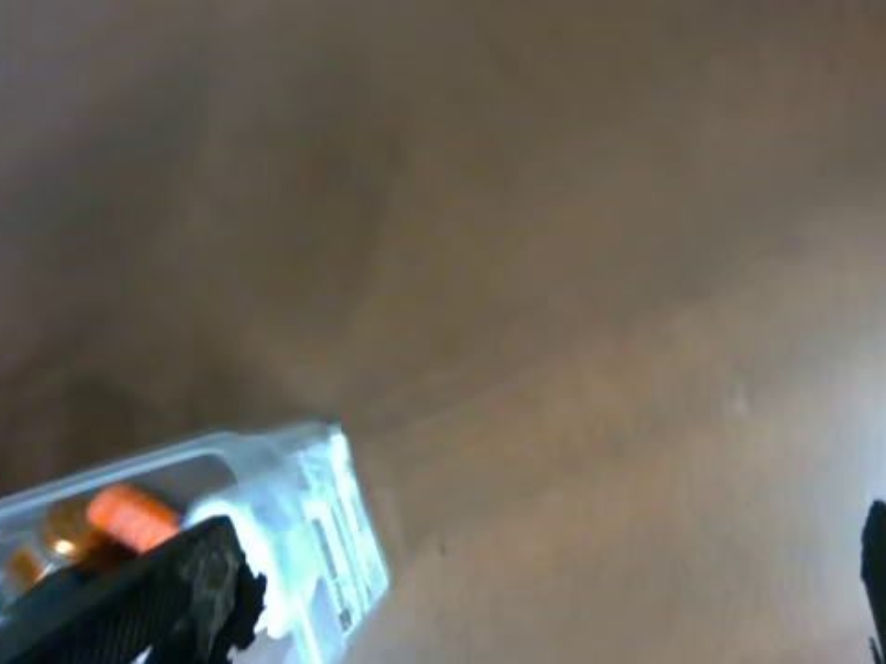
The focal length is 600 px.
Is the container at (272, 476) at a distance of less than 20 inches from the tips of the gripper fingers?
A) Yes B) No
A) Yes
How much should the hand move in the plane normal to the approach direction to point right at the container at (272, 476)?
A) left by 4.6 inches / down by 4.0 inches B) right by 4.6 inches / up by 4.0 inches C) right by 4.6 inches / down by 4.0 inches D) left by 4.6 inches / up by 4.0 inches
A) left by 4.6 inches / down by 4.0 inches
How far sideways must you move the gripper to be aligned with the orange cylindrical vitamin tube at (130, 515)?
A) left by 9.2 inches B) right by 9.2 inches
A) left by 9.2 inches
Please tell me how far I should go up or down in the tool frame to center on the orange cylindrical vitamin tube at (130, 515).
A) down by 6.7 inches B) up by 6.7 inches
A) down by 6.7 inches
